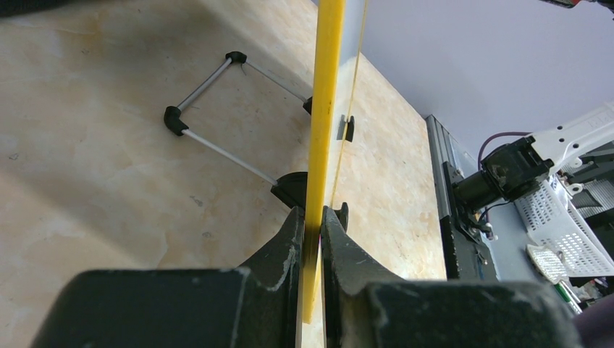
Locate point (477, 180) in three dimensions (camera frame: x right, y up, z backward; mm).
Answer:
(293, -12, -551)

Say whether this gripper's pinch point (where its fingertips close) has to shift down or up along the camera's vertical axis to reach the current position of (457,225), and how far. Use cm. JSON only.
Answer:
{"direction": "down", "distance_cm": 6.5}

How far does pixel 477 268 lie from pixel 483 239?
0.123 metres

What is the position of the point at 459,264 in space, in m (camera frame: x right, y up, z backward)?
(0.209, -0.128, -0.442)

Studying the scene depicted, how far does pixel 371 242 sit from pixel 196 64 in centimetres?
25.1

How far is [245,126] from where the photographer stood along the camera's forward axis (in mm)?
298

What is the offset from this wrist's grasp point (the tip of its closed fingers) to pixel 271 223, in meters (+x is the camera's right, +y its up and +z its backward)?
(-0.033, -0.021, -0.106)

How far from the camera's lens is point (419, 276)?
1.197 ft

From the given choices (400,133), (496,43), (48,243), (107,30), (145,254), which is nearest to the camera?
(48,243)

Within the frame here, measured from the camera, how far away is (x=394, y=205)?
42.0 cm

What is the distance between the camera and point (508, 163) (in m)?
0.507

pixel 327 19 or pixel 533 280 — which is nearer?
pixel 327 19

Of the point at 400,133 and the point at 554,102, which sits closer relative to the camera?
the point at 400,133

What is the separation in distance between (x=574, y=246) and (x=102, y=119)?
1.064 m

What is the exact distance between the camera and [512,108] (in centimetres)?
77.4

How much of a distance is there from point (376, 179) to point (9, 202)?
359mm

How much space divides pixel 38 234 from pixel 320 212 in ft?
0.462

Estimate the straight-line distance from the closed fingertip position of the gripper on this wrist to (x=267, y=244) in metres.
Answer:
0.042

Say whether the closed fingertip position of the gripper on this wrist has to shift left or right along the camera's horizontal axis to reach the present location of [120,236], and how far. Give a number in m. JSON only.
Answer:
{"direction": "left", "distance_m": 0.107}

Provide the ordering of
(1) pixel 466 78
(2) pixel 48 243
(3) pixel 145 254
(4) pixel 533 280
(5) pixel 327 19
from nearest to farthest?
1. (5) pixel 327 19
2. (2) pixel 48 243
3. (3) pixel 145 254
4. (4) pixel 533 280
5. (1) pixel 466 78

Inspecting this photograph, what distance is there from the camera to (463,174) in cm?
68.9

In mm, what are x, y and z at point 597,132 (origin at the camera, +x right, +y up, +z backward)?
(423, 62, -458)

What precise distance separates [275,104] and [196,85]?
96mm

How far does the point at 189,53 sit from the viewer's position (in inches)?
11.74

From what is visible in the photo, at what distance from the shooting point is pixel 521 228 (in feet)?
2.691

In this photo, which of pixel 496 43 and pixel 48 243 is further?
pixel 496 43

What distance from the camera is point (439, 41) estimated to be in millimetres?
727
